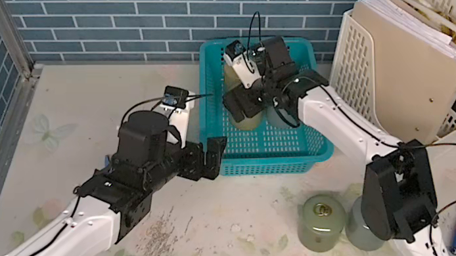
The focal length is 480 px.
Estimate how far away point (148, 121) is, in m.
0.667
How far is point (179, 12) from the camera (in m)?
1.157
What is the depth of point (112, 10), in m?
1.139
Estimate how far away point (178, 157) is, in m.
0.748
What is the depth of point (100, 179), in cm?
64.8
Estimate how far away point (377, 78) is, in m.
0.957
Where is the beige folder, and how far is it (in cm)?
(420, 85), 85.2 cm
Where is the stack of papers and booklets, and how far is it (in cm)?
(416, 19), 88.6 cm
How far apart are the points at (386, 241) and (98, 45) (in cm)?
86.1
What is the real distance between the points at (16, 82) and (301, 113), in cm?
82.3
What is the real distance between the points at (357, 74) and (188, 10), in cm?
43.1
